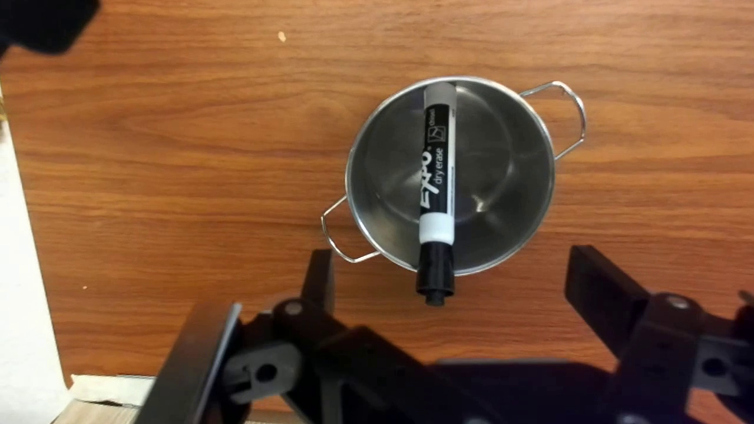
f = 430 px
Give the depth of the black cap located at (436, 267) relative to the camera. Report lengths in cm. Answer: About 19.1 centimetres.
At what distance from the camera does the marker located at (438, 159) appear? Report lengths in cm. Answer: About 20.9 centimetres.
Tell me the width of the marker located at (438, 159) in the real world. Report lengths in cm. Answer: About 1.6 centimetres.
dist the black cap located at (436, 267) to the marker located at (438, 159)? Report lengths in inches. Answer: About 2.1 inches.
